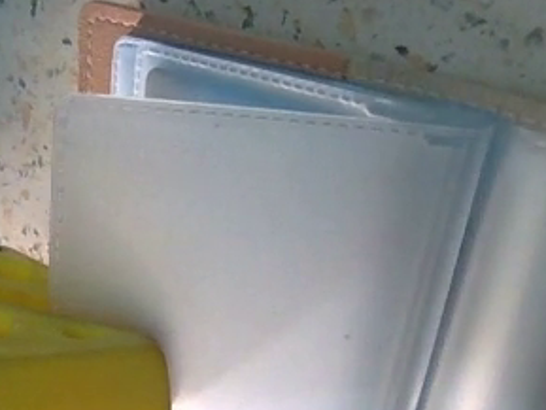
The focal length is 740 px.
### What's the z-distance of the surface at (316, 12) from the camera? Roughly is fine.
13 centimeters

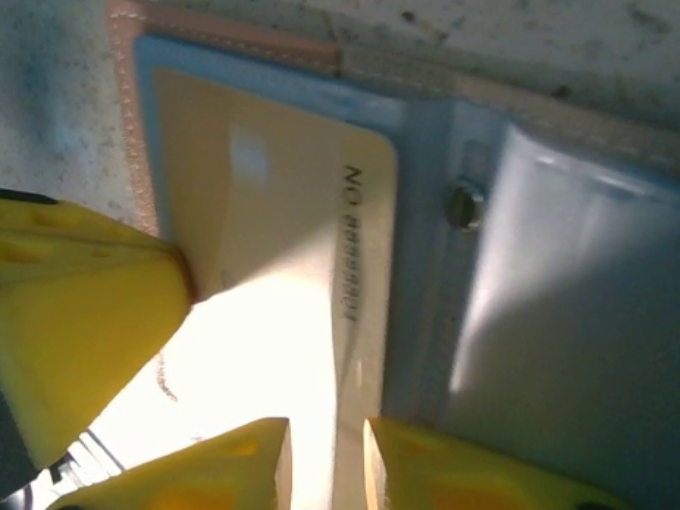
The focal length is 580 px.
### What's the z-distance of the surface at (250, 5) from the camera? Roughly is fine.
9 centimeters

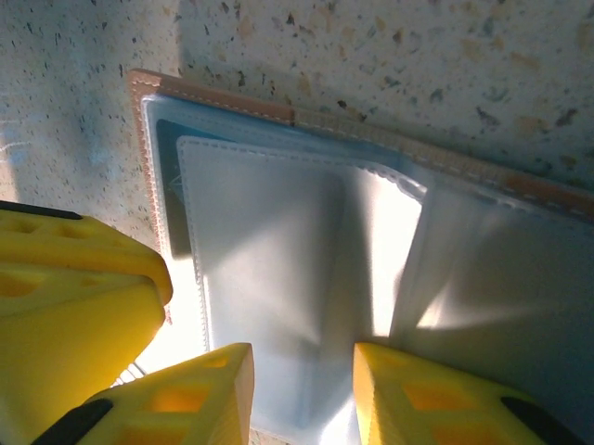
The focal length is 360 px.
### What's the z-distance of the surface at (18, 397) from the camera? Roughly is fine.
7 centimeters

